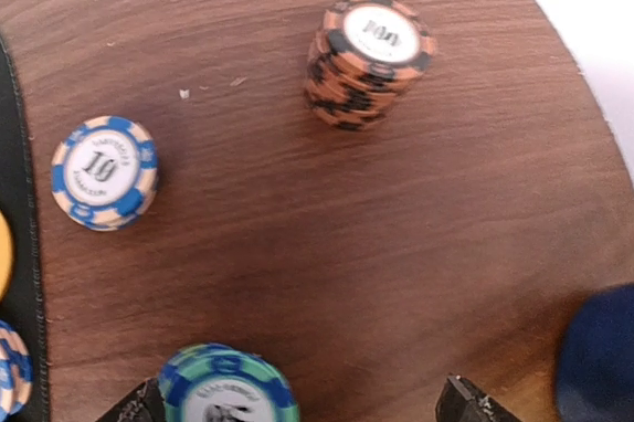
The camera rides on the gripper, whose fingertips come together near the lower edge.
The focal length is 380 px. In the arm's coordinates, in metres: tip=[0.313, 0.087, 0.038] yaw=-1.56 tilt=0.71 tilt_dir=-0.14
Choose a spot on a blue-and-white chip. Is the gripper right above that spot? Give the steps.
Blue-and-white chip: at (103, 173)
Where the gripper would land: (301, 398)
Gap right in the picture ≈ -0.067 m
Gap up in the picture ≈ 0.071 m
Picture right, in the arm's axes = (cos(yaw), sin(yaw)) = (cos(-1.56), sin(-1.56)) = (0.011, -1.000)
Picture up, in the arm's axes = (-sin(yaw), cos(yaw)) = (1.000, 0.011)
Move = gap right · picture right + gap up · picture up = -0.067 · (0.011, -1.000) + 0.071 · (1.000, 0.011) = (0.070, 0.068) m
Target = tip + move = (0.313, 0.087) + (0.070, 0.068) = (0.383, 0.155) m
Distance to move = √(0.070² + 0.068²) = 0.098 m
Lined up (within 0.02 m)? 0.098 ≥ 0.02, so no
